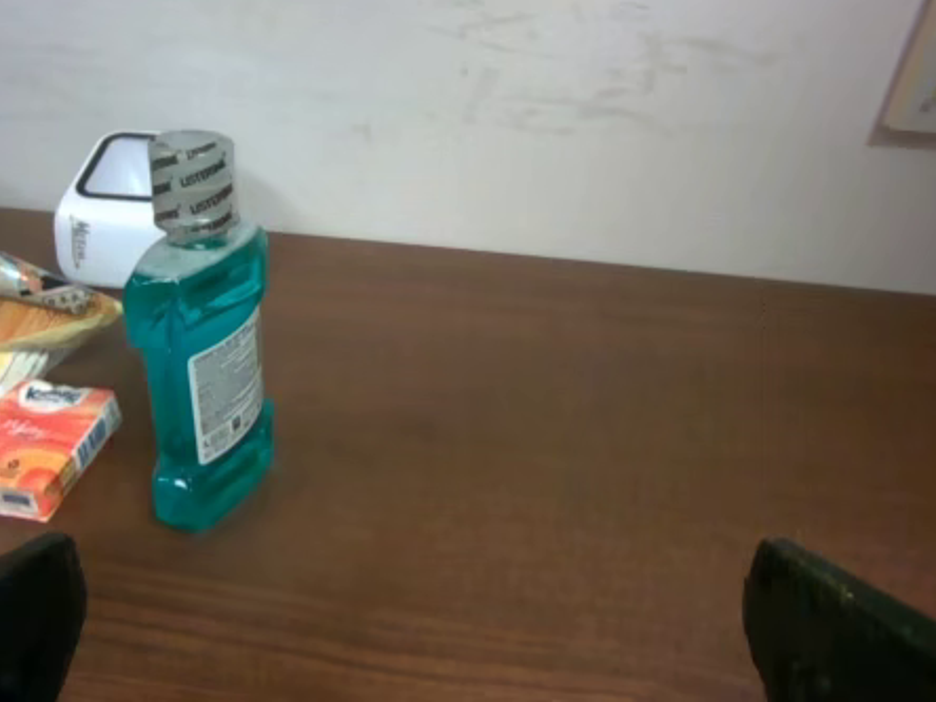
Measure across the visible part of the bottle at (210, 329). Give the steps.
Physical size ≈ 5.4 cm
Edge pixels: (127, 332), (258, 328)
Size in the image = √((258 - 127)² + (332 - 328)²) = 131 px
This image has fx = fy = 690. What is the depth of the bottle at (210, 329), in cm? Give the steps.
Distance from the camera = focal length × physical size / size in the image = 690 × 5.4 / 131 = 28.4 cm
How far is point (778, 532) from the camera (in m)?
0.342
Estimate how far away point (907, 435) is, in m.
0.423
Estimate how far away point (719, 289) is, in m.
0.594
